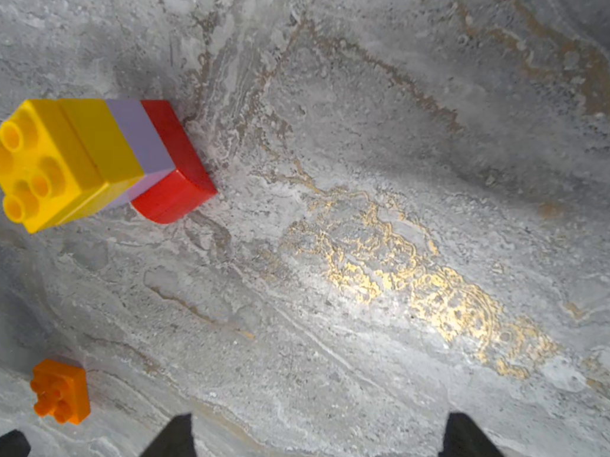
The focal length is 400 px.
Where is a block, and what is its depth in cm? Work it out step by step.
Pixel: (59, 384)
Edge pixels: (36, 394), (86, 388)
Apparent size = √((86 - 36)² + (394 - 388)²) = 50 px
Physical size ≈ 2.9 cm
Distance = focal length × physical size / apparent size = 400 × 2.9 / 50 = 23.2 cm
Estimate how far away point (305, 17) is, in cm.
16.0
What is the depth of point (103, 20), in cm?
18.6
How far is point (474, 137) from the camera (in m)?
0.15
